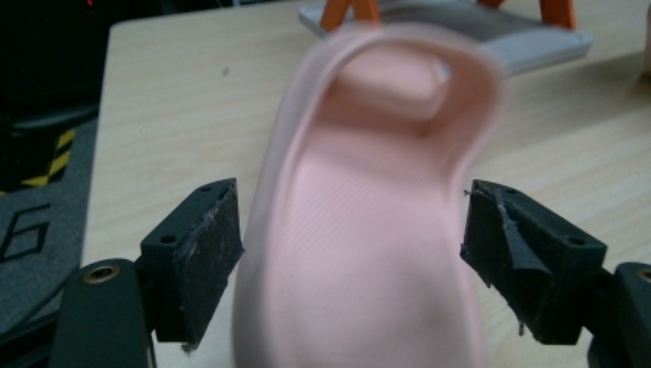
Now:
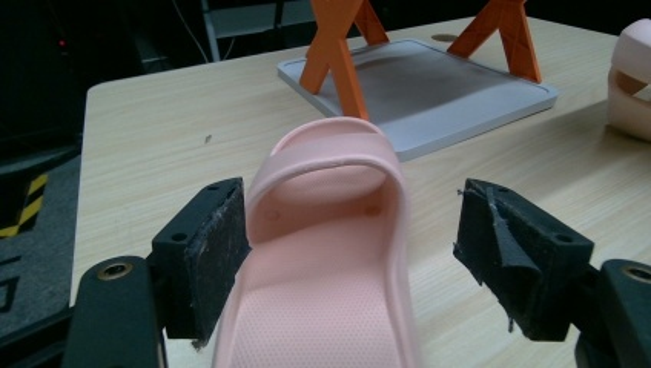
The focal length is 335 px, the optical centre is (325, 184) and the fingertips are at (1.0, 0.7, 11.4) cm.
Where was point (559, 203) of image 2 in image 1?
[583, 139]
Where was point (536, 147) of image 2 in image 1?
[566, 90]
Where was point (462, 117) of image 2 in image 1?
[488, 58]
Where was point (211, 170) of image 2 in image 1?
[229, 100]
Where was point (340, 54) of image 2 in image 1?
out of view
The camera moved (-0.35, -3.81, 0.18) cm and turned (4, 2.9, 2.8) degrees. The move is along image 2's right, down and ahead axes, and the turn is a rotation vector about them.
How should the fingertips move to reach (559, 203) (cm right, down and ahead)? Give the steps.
In image 1: (583, 139)
Lens distortion: small
With the camera's turn undone = (583, 139) rotated by (-4, -2.9, -2.8) degrees = (553, 152)
Shift in y = 152 - 203 = -51 px
Pixels from centre = 152 - 184 = -32 px
Depth = (focal length * move down - pixels from centre * move ahead) / shift = (335 * (-3.81) - (-32) * 0.18) / (-51) = (-1276.35 - (-5.76)) / (-51) = -1270.59 / (-51) = 24.9 cm
Right of the camera ≈ 17.6 cm
Down from the camera ≈ 1.4 cm
Offset = (right, down, depth) - fingertips = (17.6, 1.4, 24.9) - (1.0, 0.7, 11.4) = (16.6, 0.7, 13.5) cm
Between the fingers? no
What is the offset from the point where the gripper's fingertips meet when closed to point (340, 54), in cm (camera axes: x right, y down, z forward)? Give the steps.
In image 1: out of view, so can't triangulate
Depth by eye ≈ 29.4 cm
Right of the camera = (x - centre x) * depth / focal length = (340 - 325) * 29.4 / 335 = 1.3 cm
Down from the camera = (y - centre y) * depth / focal length = (54 - 184) * 29.4 / 335 = -11.4 cm
Offset = (right, down, depth) - fingertips = (1.3, -11.4, 29.4) - (1.0, 0.7, 11.4) = (0.3, -12.1, 18.0) cm
Between the fingers? no
